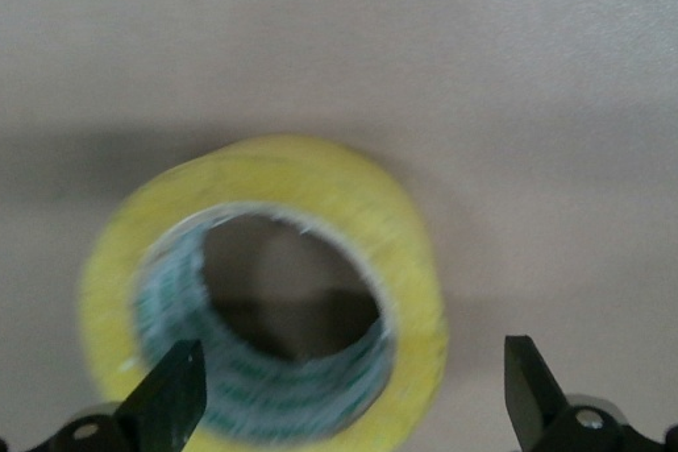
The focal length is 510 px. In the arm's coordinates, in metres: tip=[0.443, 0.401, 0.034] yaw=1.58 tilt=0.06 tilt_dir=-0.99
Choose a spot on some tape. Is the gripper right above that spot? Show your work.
Tape: pixel (361, 199)
Where the gripper would land: (362, 313)
Gap right in the image ≈ 0.004 m
Gap up in the image ≈ 0.053 m
Image right, in the arm's axes = (cos(yaw), sin(yaw)) = (cos(1.58), sin(1.58)) = (-0.009, 1.000)
Image up, in the arm's axes = (-sin(yaw), cos(yaw)) = (-1.000, -0.009)
Move = gap right · image right + gap up · image up = 0.004 · (-0.009, 1.000) + 0.053 · (-1.000, -0.009) = (-0.053, 0.004) m
Target = tip + move = (0.443, 0.401) + (-0.053, 0.004) = (0.390, 0.405) m
Length of the move = √((-0.053)² + 0.004²) = 0.053 m
Lined up (within 0.02 m)? 0.053 ≥ 0.02, so no
